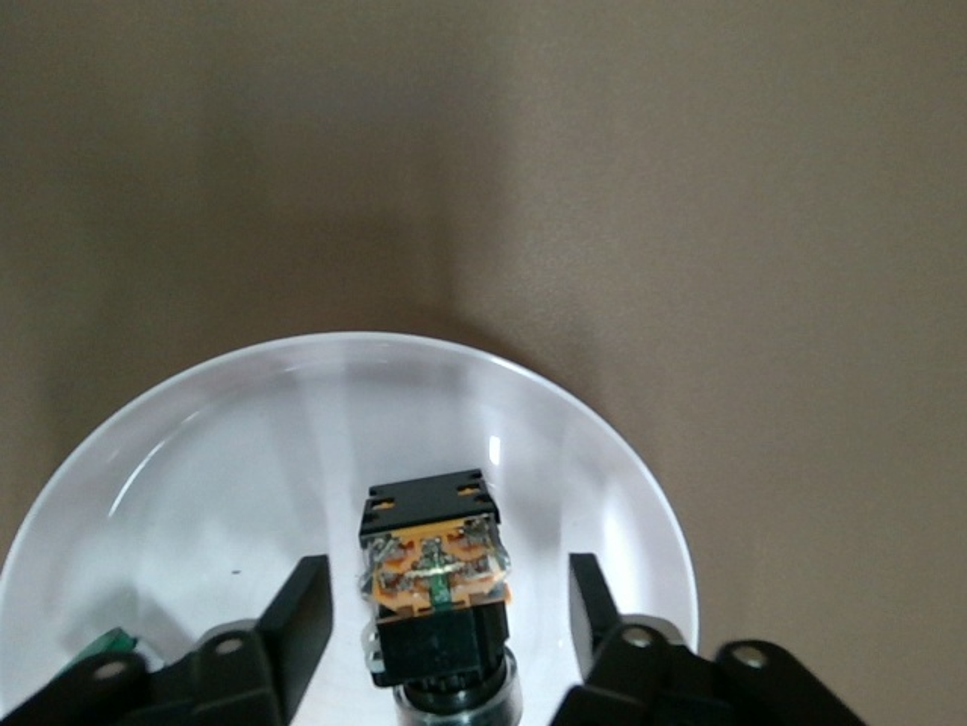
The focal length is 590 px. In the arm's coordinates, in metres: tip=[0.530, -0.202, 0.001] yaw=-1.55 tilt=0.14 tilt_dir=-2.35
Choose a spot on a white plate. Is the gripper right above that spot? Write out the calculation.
White plate: pixel (166, 533)
Spot straight below the gripper: (448, 578)
Error right in the image ≈ -0.076 m
Error up in the image ≈ 0.017 m
Image right, in the arm's axes = (cos(yaw), sin(yaw)) = (cos(-1.55), sin(-1.55)) = (0.021, -1.000)
Image up, in the arm's axes = (-sin(yaw), cos(yaw)) = (1.000, 0.021)
Move = error right · image right + error up · image up = -0.076 · (0.021, -1.000) + 0.017 · (1.000, 0.021) = (0.015, 0.076) m
Goal = tip + move = (0.530, -0.202) + (0.015, 0.076) = (0.545, -0.126) m
Distance to move = √(0.015² + 0.076²) = 0.077 m
Lined up (within 0.02 m)? 0.077 ≥ 0.02, so no
